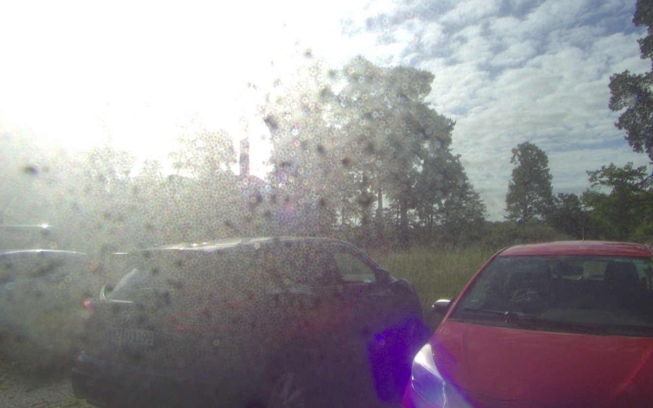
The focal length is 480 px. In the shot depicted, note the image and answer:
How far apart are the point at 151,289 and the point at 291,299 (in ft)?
3.28

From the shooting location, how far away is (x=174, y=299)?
10.5 ft

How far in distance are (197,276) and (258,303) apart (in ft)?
2.30

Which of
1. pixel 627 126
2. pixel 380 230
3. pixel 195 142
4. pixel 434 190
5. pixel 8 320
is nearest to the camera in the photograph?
pixel 8 320

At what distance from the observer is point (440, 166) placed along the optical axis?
49.1m

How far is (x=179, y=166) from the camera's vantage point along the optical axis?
69.1 meters

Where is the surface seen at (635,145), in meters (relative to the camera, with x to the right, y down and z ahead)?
(25.21, -4.52, 39.61)

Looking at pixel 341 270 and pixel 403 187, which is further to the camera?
pixel 403 187

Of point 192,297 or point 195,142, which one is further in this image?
point 195,142

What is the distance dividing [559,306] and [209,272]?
3077 mm

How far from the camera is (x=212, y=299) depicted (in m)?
3.23

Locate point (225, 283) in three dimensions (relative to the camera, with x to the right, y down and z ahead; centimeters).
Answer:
(-71, 54, 331)

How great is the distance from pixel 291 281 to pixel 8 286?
20.7 feet

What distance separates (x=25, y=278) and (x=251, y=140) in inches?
519

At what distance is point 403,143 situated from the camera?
5004 centimetres

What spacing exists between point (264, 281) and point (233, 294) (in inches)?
13.8

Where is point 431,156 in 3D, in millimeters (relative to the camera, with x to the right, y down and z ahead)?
(11179, -4837, 51611)

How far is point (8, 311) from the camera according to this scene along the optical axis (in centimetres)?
774

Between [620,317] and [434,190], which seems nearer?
[620,317]

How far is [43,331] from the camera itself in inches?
250

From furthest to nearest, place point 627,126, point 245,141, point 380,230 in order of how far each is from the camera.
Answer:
point 380,230, point 627,126, point 245,141

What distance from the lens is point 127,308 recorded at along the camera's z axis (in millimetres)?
3349

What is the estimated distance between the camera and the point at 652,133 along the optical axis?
39536 millimetres
